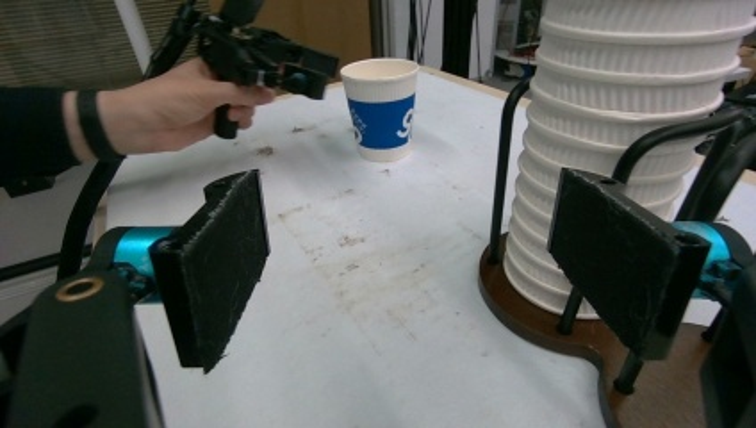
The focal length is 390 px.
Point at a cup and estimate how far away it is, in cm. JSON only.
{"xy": [368, 91], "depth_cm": 36.8}
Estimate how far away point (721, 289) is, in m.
0.07
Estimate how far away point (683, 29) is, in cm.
13.6
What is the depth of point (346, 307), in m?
0.25
